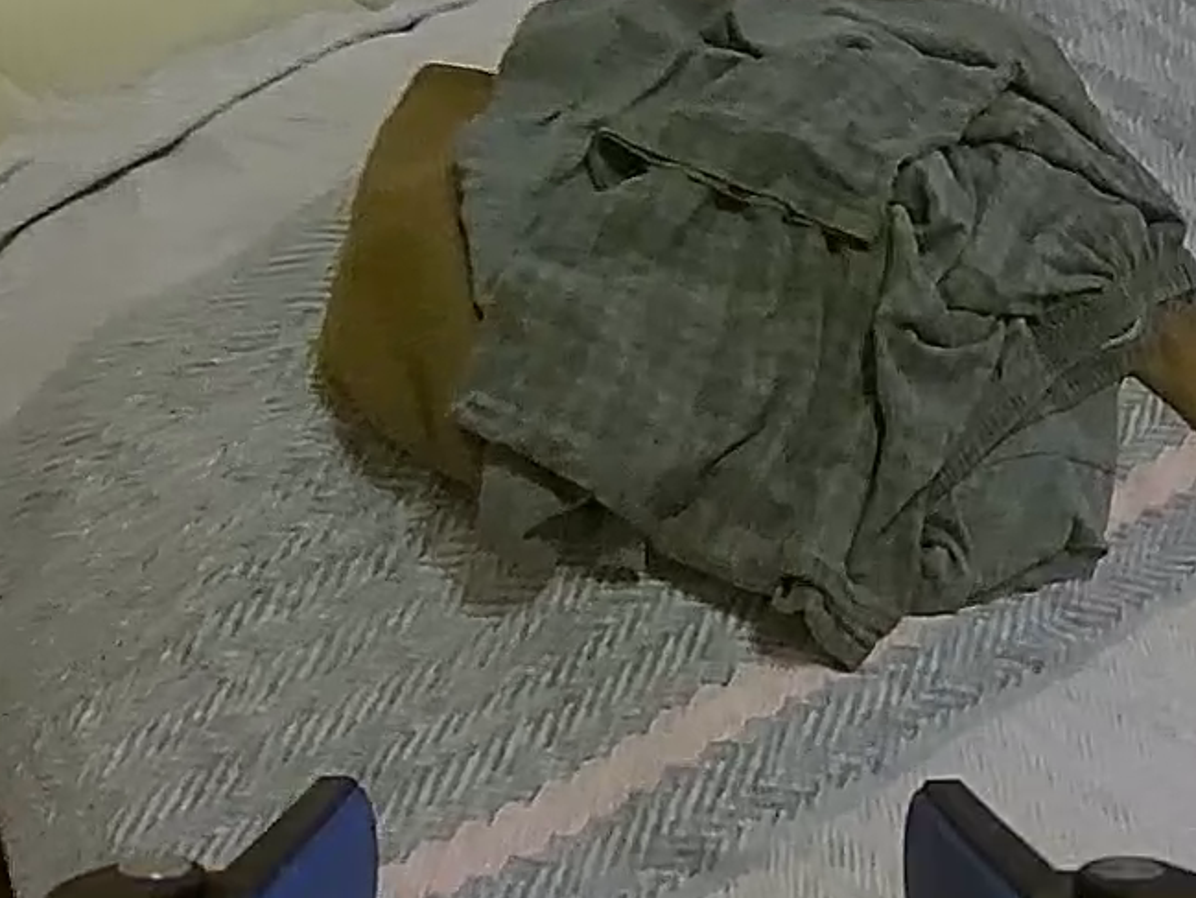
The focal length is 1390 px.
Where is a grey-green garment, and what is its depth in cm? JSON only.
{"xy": [813, 275], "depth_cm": 58.8}
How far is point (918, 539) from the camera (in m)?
0.572
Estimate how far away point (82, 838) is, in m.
0.524
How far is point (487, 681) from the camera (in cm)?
55.5
